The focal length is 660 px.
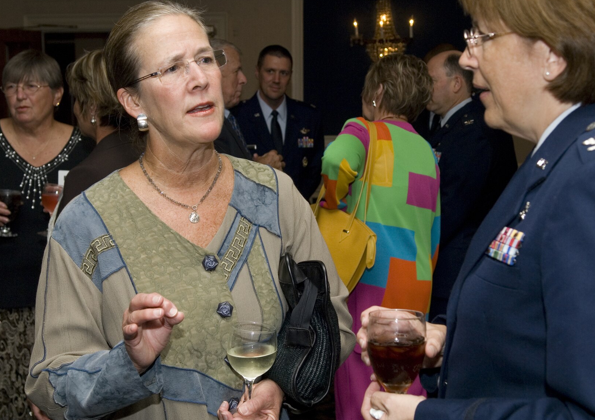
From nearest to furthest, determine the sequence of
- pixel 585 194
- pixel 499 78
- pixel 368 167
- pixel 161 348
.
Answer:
1. pixel 585 194
2. pixel 499 78
3. pixel 161 348
4. pixel 368 167

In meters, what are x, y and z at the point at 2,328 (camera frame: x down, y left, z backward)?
(0.51, 1.27, -2.89)

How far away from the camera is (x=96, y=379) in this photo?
52.0 inches

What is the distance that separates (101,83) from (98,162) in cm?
26

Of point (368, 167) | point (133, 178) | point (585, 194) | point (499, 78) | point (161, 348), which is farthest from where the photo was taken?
point (368, 167)

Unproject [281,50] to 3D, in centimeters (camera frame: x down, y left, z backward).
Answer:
(-130, 13, -533)

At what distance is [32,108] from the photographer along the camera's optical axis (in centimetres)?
296

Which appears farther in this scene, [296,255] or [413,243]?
[413,243]

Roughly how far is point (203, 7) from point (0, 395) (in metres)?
5.19

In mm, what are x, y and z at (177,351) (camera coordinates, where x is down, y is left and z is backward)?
(303, 258, -1427)

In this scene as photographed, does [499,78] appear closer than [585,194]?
No

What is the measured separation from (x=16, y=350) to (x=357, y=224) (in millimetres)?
1559

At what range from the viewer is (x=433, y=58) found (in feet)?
12.3

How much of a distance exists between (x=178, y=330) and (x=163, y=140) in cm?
45

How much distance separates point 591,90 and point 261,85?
447cm

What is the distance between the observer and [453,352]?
1155 mm

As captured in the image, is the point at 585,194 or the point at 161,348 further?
the point at 161,348

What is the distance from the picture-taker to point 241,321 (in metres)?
1.46

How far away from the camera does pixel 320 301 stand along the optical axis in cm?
143

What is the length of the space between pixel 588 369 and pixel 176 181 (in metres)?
1.03

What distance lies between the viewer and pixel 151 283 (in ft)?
4.70

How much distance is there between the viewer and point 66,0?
753 cm

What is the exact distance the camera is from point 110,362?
1302mm
